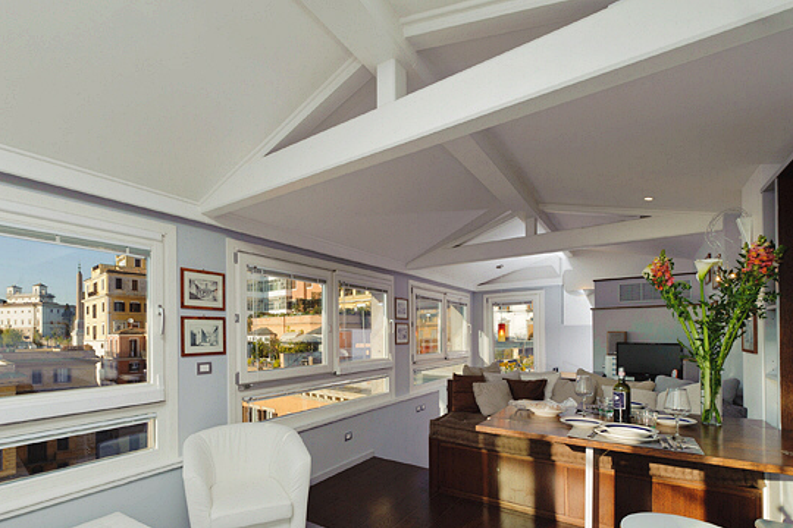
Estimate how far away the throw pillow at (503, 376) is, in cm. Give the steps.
Edge pixels: (484, 376), (520, 376)
Physical span: about 37.6 cm
Apparent span = 520 - 484 = 36 px
Focal length: about 430 px
Distance from the camera = focal length * physical span / apparent span = 430 * 37.6 / 36 = 449.1 cm
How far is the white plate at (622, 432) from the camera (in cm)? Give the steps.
Edge pixels: (595, 429), (657, 437)
Physical span: about 29.8 cm
Apparent span = sqrt((657 - 595)^2 + (437 - 429)^2) = 63 px
Distance from the camera = focal length * physical span / apparent span = 430 * 29.8 / 63 = 203.4 cm
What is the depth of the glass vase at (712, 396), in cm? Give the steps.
Edge pixels: (711, 368), (711, 425)
Physical span: about 30.2 cm
Apparent span = 425 - 368 = 57 px
Distance from the camera = focal length * physical span / apparent span = 430 * 30.2 / 57 = 227.8 cm
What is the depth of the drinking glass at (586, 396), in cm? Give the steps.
Edge pixels: (584, 374), (584, 415)
Physical span: about 25.2 cm
Apparent span = 415 - 374 = 41 px
Distance from the camera = focal length * physical span / apparent span = 430 * 25.2 / 41 = 264.3 cm
